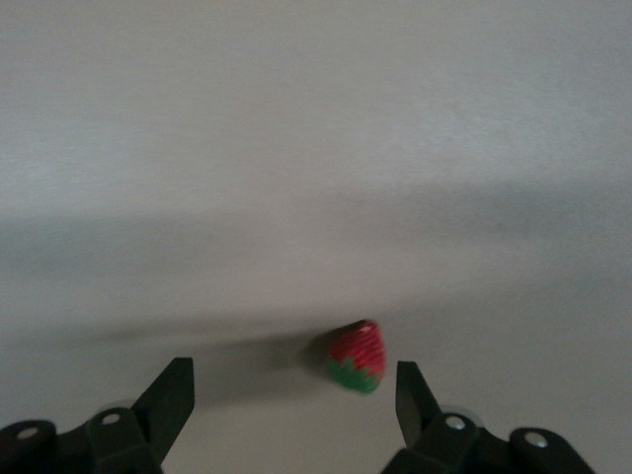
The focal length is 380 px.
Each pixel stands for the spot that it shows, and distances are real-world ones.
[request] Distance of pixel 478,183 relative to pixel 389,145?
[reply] 5.3 centimetres
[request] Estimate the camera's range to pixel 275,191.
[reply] 19.6 centimetres
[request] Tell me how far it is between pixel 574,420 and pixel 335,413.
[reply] 14.6 centimetres
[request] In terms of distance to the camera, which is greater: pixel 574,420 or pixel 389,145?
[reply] Pixel 574,420
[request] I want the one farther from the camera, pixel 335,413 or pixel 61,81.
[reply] Pixel 335,413
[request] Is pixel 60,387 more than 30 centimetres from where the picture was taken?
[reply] No
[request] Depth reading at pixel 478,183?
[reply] 20.5 centimetres
